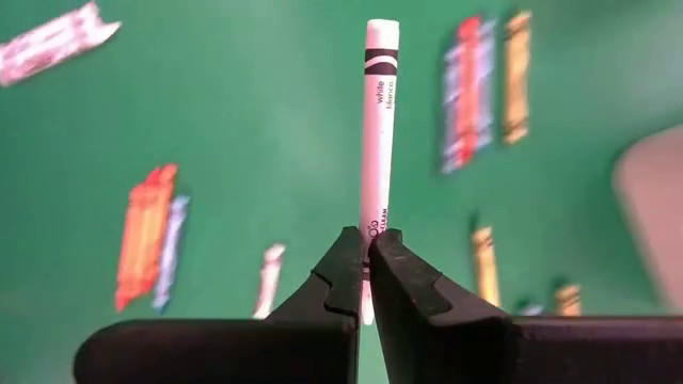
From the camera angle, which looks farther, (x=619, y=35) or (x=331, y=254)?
(x=619, y=35)

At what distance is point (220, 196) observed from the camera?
0.809 feet

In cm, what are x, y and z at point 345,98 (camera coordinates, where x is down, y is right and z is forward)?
(-6.3, 0.5, 23.5)

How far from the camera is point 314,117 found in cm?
23.8

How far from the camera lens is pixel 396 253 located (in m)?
0.09

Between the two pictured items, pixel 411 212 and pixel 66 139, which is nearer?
pixel 411 212

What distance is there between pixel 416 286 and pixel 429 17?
211mm

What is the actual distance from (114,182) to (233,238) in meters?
0.10

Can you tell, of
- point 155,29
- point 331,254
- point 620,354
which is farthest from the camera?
point 155,29

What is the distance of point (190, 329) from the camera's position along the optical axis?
0.116 ft

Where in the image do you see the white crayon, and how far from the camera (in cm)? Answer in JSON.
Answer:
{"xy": [378, 127], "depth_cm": 9.6}

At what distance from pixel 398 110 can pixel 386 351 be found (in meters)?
0.17

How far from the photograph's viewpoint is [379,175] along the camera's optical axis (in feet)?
0.32

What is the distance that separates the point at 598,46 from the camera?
21.9 centimetres

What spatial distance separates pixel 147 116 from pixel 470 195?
232mm

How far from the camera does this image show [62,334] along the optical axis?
0.26 meters

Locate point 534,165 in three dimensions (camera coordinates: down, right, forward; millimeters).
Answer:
(-17, 127, 226)

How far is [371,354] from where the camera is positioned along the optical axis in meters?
0.24
